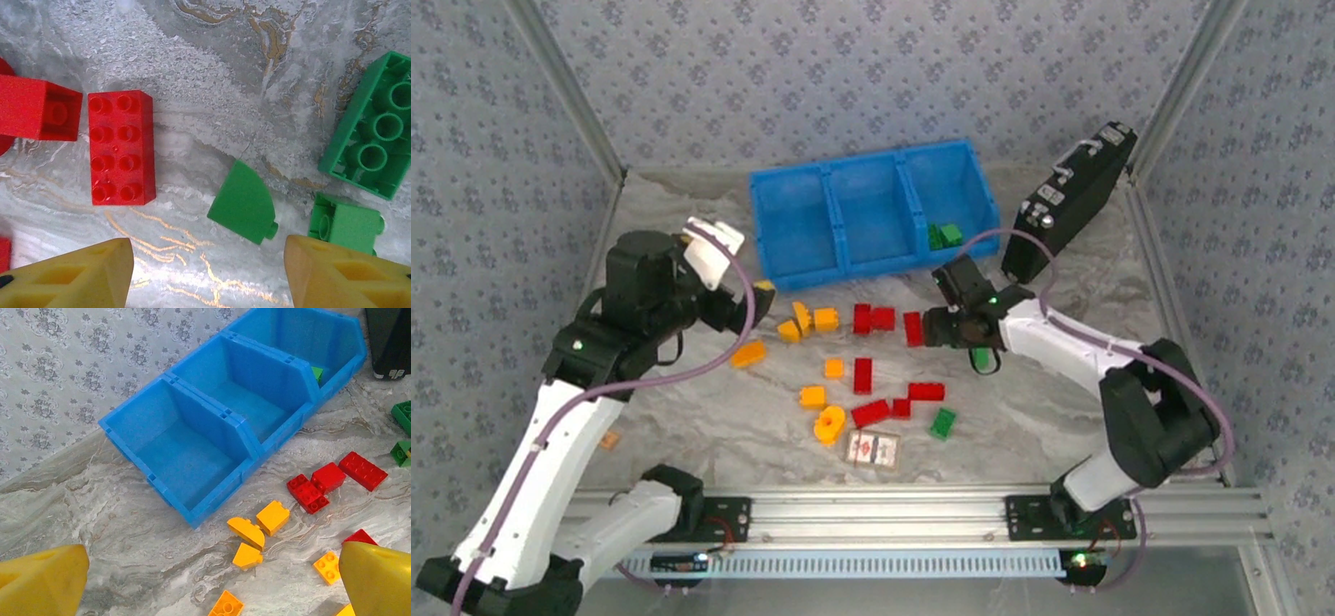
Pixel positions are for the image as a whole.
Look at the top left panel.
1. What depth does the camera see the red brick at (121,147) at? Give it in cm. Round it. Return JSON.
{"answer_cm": 14}
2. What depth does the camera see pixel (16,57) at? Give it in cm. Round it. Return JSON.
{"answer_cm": 17}
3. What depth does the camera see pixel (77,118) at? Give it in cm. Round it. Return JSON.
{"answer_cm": 16}
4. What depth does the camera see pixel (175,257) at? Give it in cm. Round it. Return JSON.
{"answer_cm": 16}
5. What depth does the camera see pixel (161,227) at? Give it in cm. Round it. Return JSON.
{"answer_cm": 16}
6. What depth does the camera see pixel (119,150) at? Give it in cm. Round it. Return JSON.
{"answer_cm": 14}
